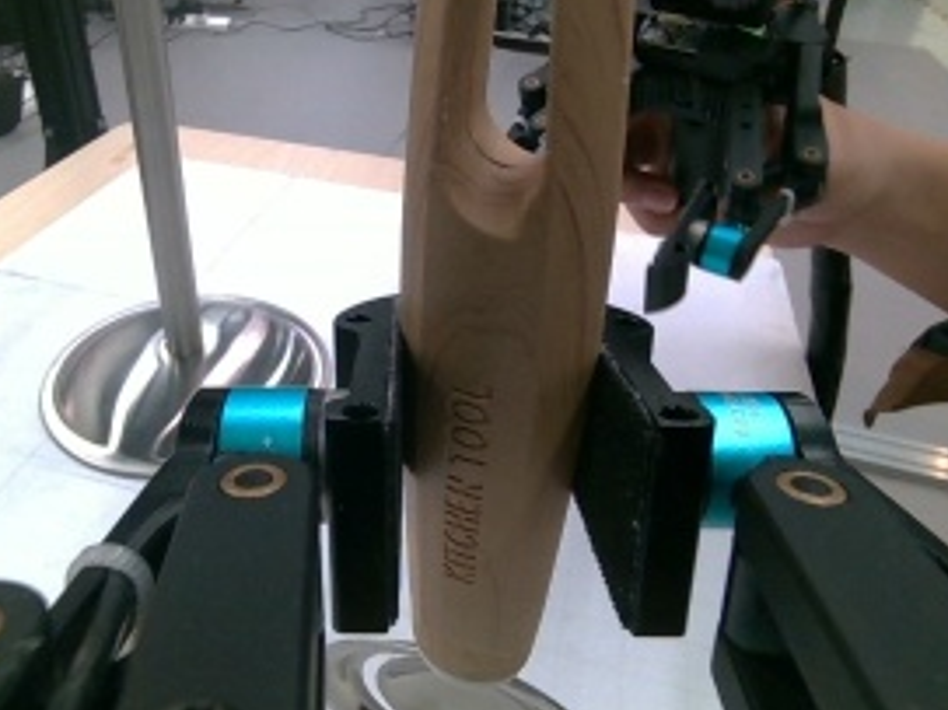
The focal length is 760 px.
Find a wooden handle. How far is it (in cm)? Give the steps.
Location: (508, 211)
Edge pixels: (405, 282), (604, 297)
Apparent span = √((604 - 405)² + (297 - 282)²) = 200 px
Actual span ≈ 2.3 cm
Depth = focal length · actual span / apparent span = 760 · 2.3 / 200 = 8.7 cm
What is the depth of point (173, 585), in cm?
5.6
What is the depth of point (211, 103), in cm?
241.1
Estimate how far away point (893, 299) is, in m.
1.70
